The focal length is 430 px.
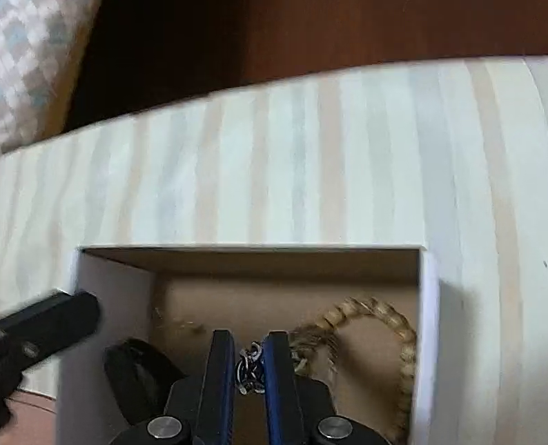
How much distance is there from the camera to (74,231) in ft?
1.03

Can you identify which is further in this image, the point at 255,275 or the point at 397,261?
the point at 255,275

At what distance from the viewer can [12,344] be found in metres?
0.11

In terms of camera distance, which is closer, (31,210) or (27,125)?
(31,210)

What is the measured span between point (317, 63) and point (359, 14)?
0.15 metres

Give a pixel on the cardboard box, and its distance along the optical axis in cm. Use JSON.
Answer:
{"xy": [251, 255], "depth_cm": 18.4}

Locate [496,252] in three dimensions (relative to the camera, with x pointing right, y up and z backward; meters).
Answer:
(0.116, -0.015, -0.199)

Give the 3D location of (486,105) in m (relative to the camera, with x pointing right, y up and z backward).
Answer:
(0.123, 0.068, -0.218)

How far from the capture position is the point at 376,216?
230mm

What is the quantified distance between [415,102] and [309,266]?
120 millimetres

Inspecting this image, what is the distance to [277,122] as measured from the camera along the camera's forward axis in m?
0.27

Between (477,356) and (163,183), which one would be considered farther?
(163,183)

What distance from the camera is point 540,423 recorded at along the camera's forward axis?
167 mm

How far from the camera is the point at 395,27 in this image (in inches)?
30.23

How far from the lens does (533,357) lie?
17.8 centimetres

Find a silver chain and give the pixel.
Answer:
(249,369)

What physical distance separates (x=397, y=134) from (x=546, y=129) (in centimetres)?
9.0

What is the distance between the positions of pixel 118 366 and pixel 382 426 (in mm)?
140

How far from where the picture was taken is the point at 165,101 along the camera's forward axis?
926 mm
